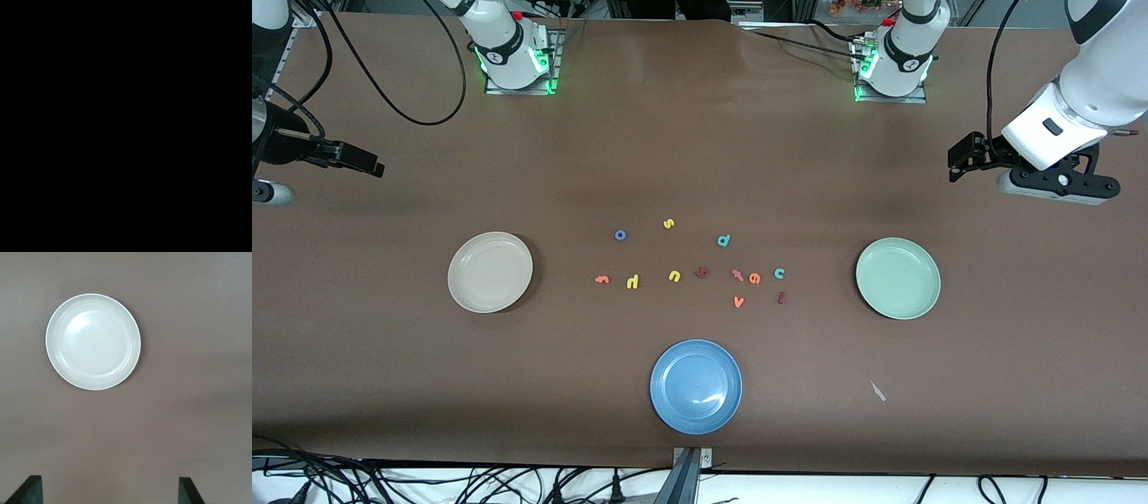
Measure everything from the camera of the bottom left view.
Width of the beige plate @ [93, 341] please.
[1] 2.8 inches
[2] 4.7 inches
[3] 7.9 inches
[3] 7.9 inches
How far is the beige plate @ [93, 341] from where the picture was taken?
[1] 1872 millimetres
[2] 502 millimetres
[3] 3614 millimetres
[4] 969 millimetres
[2] 502 millimetres
